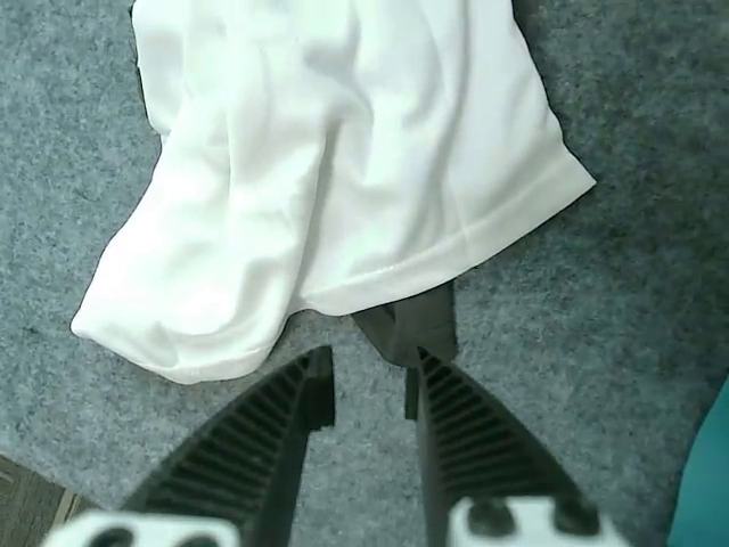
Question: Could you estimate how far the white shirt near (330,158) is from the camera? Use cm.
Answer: The depth is 20.7 centimeters.

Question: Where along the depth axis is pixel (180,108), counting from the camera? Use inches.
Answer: Depth: 8.7 inches.

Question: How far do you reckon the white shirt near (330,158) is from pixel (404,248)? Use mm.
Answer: Around 50 millimeters.

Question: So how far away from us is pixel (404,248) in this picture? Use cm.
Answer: That's 22.3 centimeters.

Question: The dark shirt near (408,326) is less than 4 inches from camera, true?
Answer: No.

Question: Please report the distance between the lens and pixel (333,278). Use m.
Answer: Close to 0.233 meters.

